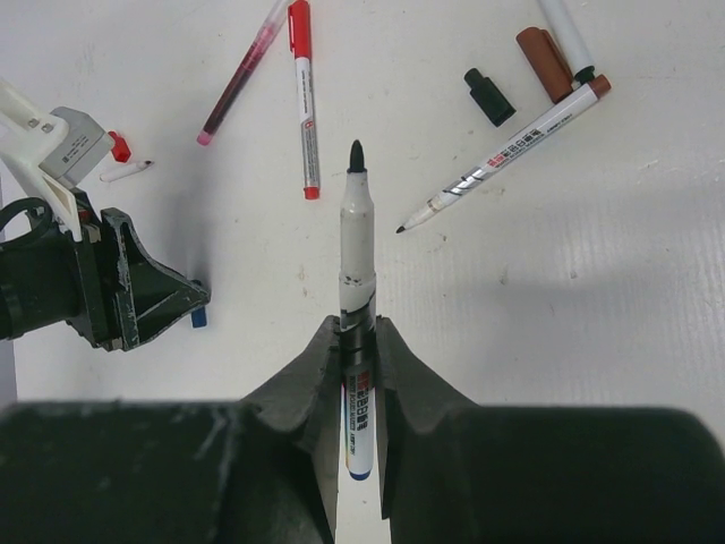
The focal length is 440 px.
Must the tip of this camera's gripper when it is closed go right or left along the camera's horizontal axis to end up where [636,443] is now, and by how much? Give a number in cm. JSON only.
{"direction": "right", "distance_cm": 2.2}

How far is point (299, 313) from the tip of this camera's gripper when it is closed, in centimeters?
18.6

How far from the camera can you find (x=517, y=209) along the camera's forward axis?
242 mm

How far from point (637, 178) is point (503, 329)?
0.10 metres

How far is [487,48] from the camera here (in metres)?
0.25

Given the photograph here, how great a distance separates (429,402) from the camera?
0.255ft

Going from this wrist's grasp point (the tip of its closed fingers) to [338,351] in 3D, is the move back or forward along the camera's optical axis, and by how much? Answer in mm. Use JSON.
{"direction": "back", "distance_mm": 39}

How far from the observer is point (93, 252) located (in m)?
0.28

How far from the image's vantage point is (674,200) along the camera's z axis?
203 mm

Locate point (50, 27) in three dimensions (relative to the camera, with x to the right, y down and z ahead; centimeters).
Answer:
(-38.4, -30.2, 53.4)

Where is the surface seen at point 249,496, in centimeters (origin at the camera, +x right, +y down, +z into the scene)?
(-1.1, 2.0, 4.0)

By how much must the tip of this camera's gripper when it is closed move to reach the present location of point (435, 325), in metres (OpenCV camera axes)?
(0.045, 0.013, 0.121)

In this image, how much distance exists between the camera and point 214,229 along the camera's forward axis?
37.8 centimetres

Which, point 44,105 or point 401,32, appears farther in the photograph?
point 44,105

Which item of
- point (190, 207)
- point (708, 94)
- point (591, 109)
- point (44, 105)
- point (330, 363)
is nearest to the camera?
point (330, 363)

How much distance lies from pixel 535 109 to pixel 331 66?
0.481ft

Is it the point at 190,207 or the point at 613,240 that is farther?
the point at 190,207

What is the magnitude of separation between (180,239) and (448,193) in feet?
0.87

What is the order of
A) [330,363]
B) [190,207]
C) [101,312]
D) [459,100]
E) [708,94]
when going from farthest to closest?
[190,207] > [101,312] > [459,100] > [708,94] > [330,363]

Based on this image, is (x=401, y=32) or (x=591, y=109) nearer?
(x=591, y=109)

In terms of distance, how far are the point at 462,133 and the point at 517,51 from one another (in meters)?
0.05

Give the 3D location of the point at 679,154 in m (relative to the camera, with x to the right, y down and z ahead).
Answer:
(0.146, -0.056, 0.202)

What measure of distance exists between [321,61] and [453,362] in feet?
0.74

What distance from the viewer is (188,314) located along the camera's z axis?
0.40 metres

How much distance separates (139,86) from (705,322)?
49.0 centimetres

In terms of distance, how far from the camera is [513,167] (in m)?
0.24

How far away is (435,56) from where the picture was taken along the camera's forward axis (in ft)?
0.87
